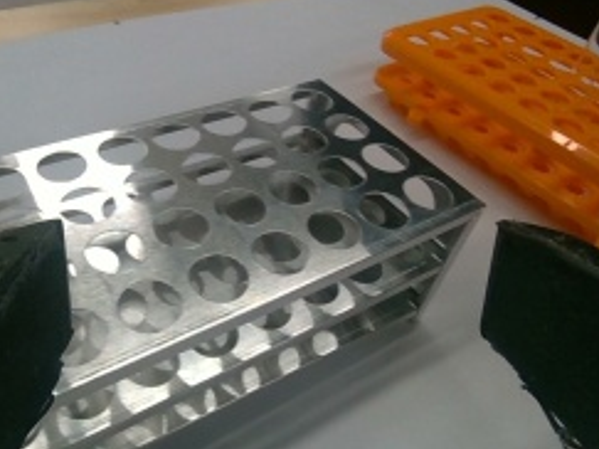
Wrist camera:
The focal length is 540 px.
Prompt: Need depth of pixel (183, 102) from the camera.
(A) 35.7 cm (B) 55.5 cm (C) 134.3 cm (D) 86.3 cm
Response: (A) 35.7 cm

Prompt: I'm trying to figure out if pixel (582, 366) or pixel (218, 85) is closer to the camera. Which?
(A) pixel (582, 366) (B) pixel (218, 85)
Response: (A) pixel (582, 366)

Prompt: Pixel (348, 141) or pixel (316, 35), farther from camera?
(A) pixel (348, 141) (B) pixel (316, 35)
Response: (B) pixel (316, 35)

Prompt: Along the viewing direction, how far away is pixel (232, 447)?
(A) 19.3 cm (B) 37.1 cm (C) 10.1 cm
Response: (A) 19.3 cm

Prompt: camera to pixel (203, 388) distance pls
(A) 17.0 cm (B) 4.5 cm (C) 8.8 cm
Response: (A) 17.0 cm

